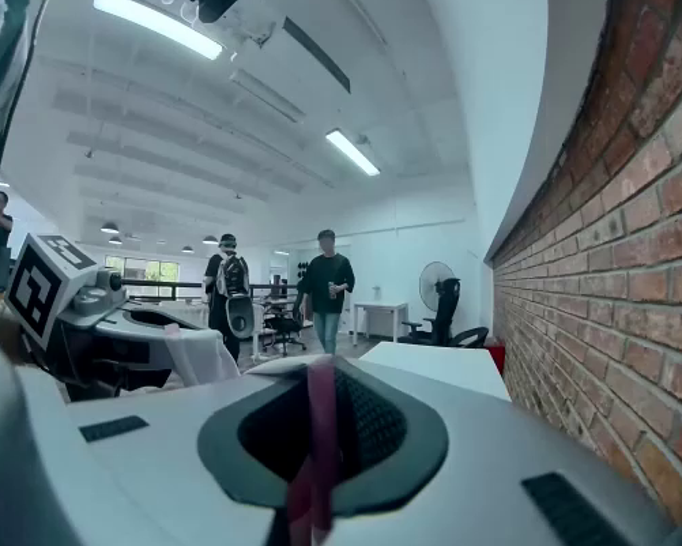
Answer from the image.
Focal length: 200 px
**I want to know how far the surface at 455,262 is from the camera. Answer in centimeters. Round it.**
325 centimeters

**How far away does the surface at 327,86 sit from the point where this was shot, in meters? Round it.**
1.44 meters

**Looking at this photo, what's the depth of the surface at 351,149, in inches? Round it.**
98 inches

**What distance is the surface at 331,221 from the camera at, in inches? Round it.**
187 inches

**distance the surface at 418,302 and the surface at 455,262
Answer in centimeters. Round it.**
95 centimeters

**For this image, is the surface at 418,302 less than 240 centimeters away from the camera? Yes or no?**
No

